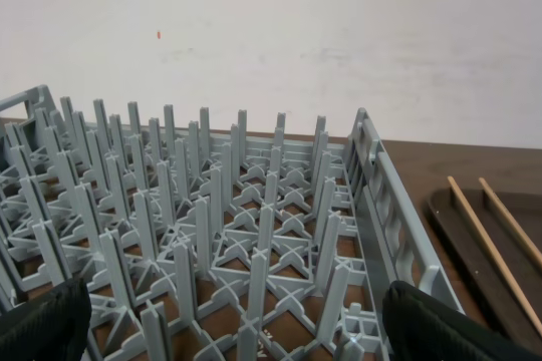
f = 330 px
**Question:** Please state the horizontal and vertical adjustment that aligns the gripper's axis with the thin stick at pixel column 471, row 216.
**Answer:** Right 270 mm, down 129 mm.

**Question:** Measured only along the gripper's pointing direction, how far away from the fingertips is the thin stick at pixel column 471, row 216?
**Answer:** 248 mm.

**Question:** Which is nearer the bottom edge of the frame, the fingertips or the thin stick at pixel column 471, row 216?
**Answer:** The fingertips.

